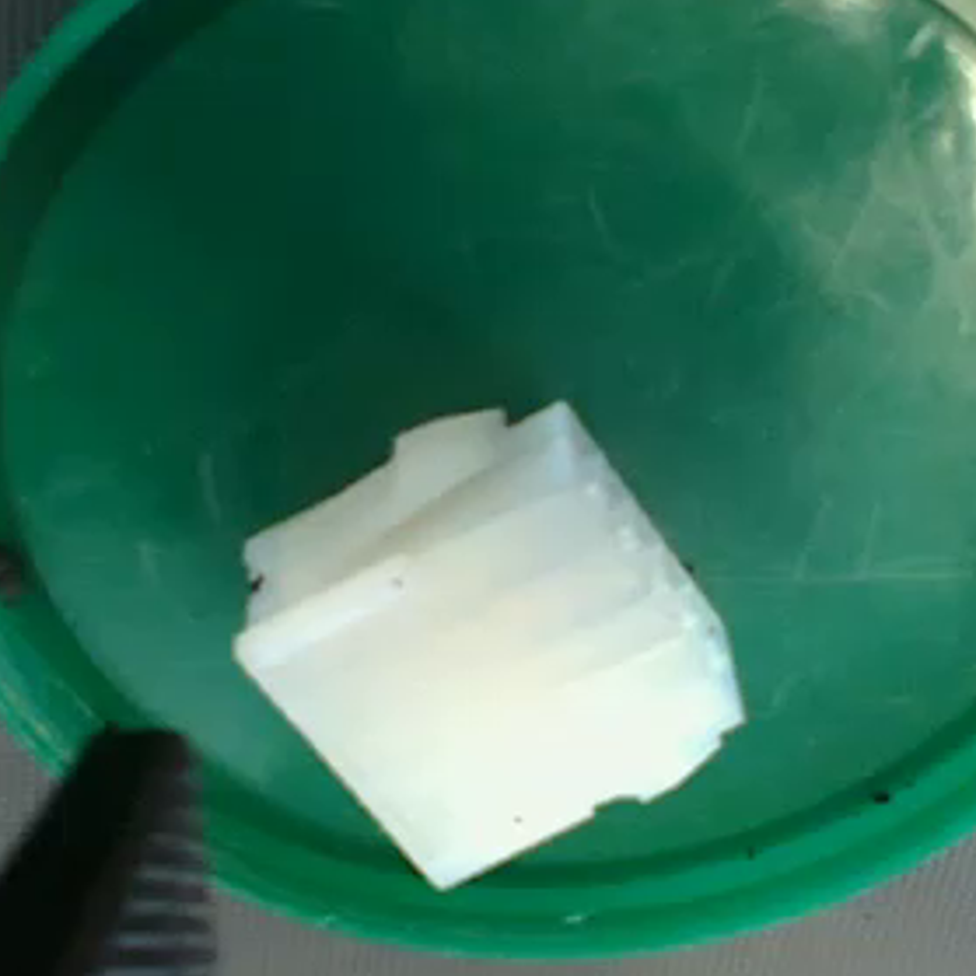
From this photo, how wide is the white terminal in m? Number only.
Answer: 0.028
Give the depth of the white terminal relative to the camera. I need it in m. Number only.
Answer: 0.143
